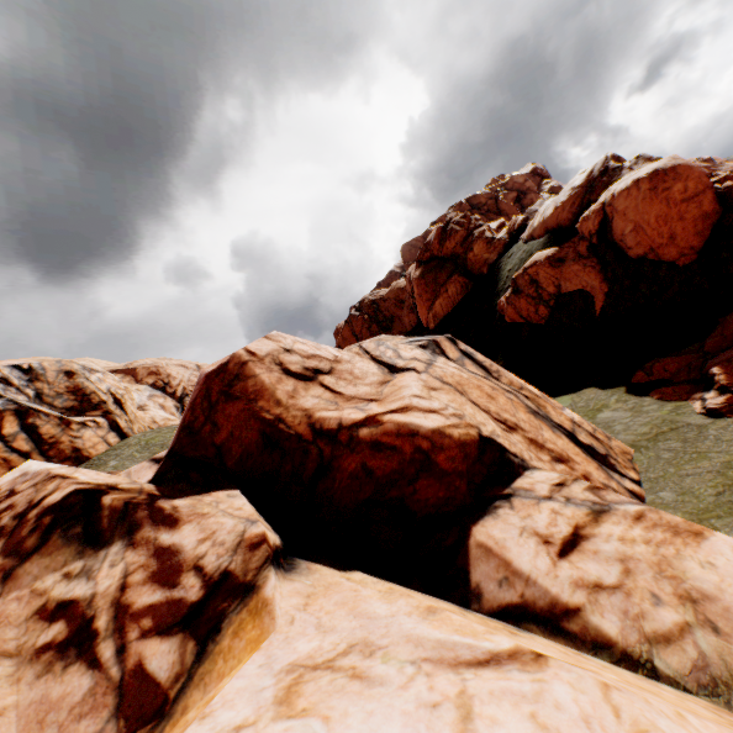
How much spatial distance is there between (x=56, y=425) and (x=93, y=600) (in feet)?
146

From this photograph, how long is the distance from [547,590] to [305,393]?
18.8ft

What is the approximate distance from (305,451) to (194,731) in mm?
5039

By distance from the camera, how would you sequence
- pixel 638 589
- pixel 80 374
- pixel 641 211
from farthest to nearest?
pixel 80 374, pixel 641 211, pixel 638 589

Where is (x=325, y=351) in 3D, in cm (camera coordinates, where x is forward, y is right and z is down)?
(1129, -118, -44)

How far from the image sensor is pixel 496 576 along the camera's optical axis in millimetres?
6149

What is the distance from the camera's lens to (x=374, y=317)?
2464 inches

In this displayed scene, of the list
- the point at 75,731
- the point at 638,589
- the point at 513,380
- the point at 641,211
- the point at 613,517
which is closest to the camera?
the point at 75,731

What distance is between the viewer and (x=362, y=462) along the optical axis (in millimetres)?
7524

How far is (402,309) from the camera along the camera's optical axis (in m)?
59.9

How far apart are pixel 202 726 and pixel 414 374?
25.9 ft

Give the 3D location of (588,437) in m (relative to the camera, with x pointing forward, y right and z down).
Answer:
(12.65, 7.07, 2.27)

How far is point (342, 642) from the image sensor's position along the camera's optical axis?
3.98 metres

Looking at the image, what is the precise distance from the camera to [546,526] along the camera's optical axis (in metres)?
6.57

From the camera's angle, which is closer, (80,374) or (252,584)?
(252,584)

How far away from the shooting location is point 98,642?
4.84 meters

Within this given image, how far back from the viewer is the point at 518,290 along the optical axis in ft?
93.0

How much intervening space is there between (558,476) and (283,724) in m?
6.58

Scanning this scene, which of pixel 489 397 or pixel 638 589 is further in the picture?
pixel 489 397

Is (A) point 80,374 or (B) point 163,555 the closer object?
(B) point 163,555

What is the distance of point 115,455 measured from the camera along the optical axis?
39374 mm

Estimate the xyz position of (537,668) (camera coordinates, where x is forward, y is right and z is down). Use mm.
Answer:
(3161, 1356, 2396)

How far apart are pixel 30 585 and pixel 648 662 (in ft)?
26.3
